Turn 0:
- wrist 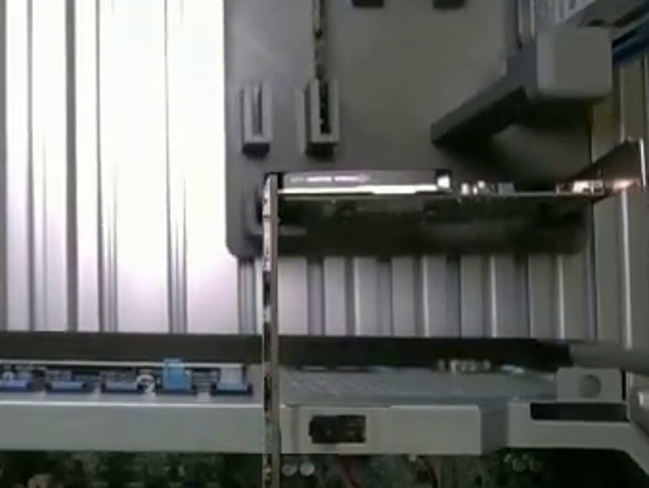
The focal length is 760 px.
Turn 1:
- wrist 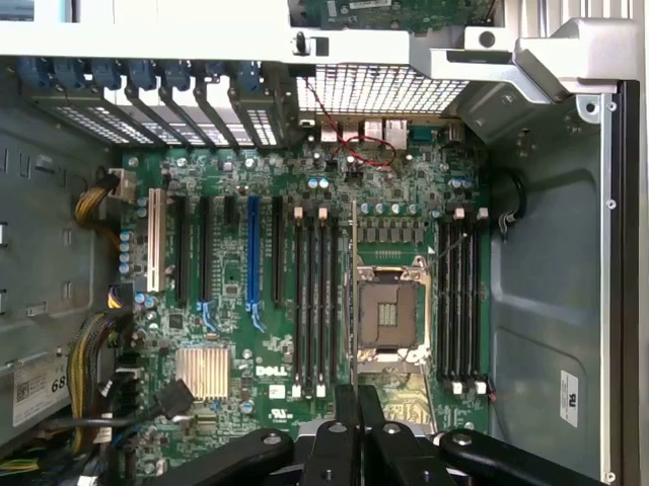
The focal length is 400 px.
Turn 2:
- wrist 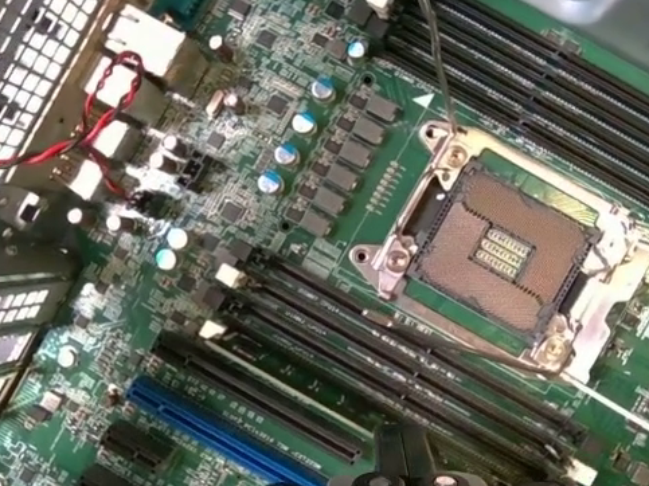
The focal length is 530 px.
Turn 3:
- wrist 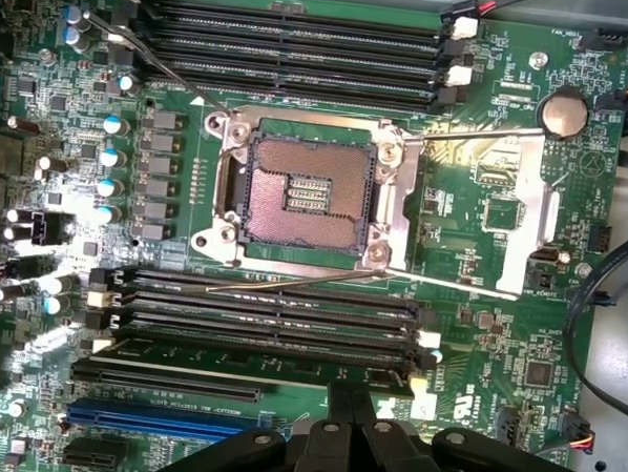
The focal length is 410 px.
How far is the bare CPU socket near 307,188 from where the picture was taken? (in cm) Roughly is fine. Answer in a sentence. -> Judging by eye, the bare CPU socket near 307,188 is 19 cm from the camera.
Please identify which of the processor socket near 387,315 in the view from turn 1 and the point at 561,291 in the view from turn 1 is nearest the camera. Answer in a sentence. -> Of the processor socket near 387,315 in the view from turn 1 and the point at 561,291 in the view from turn 1, the one in front from the camera's view is the point at 561,291 in the view from turn 1.
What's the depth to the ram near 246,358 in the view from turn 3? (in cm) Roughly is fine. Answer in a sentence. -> Relative to the camera, the ram near 246,358 in the view from turn 3 sits at a depth of 18 cm.
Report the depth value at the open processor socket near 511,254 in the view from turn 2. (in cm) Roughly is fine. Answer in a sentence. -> The open processor socket near 511,254 in the view from turn 2 appears at a camera distance of 20 cm.
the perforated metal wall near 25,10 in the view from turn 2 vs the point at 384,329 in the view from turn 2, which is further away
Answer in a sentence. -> Of the perforated metal wall near 25,10 in the view from turn 2 and the point at 384,329 in the view from turn 2, the camera is farther from the point at 384,329 in the view from turn 2.
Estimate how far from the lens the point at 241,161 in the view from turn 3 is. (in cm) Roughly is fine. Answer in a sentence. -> The point at 241,161 in the view from turn 3 is at a depth of 19 cm.
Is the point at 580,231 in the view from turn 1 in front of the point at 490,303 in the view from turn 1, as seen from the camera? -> Yes
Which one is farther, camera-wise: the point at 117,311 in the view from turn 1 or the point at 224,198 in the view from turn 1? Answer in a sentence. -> Of the two, the point at 117,311 in the view from turn 1 and the point at 224,198 in the view from turn 1, the farther is the point at 224,198 in the view from turn 1.
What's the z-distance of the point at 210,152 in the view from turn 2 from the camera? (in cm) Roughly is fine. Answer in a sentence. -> Looking through the camera, the point at 210,152 in the view from turn 2 is about 21 cm away.
